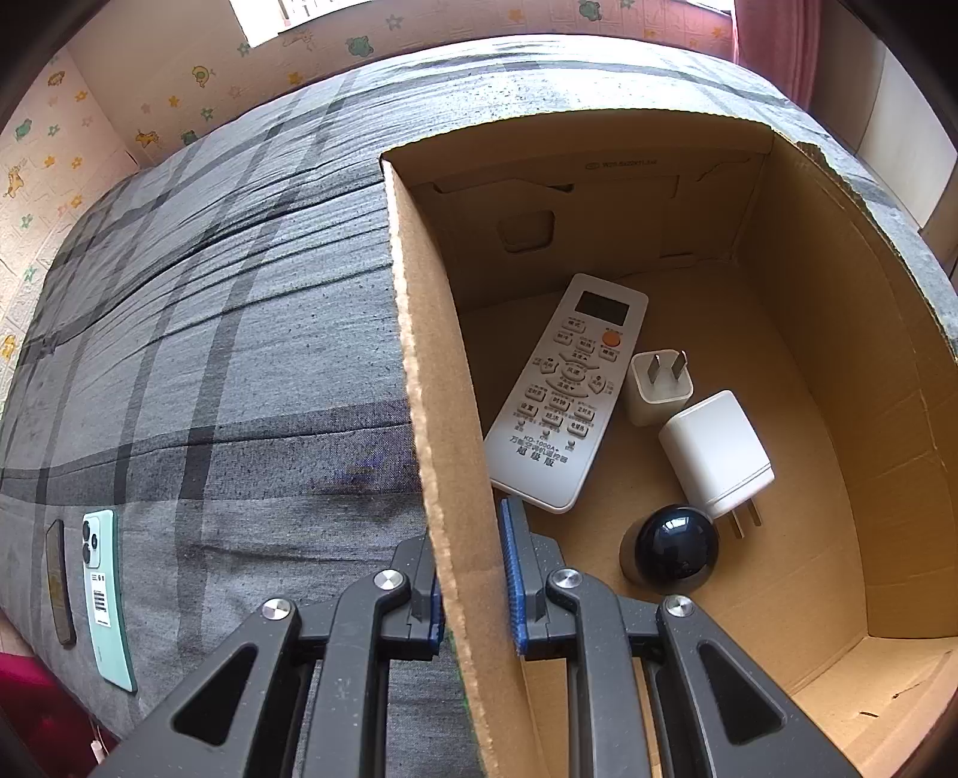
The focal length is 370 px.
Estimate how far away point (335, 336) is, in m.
0.223
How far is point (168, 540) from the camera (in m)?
0.178
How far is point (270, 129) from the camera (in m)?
0.425
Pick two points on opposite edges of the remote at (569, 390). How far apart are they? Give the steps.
True size ≈ 4.6 cm
Edge pixels: (522, 371), (612, 409)
Size in the image = sqrt((612 - 522)^2 + (409 - 371)^2) = 98 px
